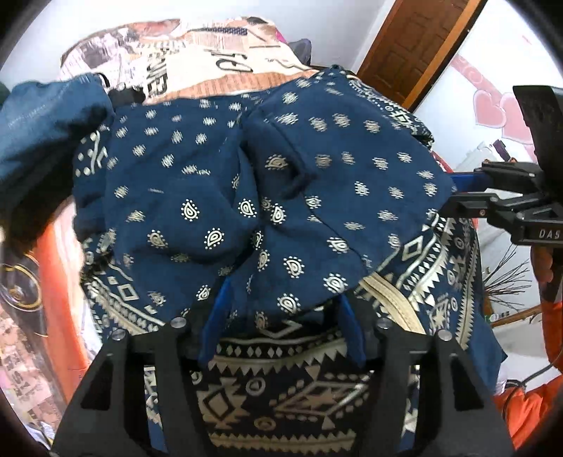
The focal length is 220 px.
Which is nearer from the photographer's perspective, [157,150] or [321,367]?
[321,367]

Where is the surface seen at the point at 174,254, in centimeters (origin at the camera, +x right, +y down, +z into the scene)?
(-5.9, 1.3, 10.9)

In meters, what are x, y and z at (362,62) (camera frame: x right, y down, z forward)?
(0.823, -1.703, 1.579)

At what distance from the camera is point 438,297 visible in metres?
0.109

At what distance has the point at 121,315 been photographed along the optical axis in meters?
0.123

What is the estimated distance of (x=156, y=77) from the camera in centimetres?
25.1

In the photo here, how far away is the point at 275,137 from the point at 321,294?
0.088m

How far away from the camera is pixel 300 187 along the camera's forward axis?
12.0cm

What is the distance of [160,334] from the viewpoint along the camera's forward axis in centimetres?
6.4

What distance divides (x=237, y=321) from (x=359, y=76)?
2.430m

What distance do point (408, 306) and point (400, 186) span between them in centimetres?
7.3

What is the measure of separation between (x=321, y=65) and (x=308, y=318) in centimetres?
219.9

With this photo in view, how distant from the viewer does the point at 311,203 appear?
117 mm

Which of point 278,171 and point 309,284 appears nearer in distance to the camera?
point 309,284

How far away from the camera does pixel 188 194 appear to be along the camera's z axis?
106 mm

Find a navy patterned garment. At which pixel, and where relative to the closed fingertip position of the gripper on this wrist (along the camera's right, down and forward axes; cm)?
(267, 197), offset (-0.7, -5.4, -0.7)

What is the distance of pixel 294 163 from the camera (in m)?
0.116

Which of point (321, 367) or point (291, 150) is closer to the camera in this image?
point (321, 367)
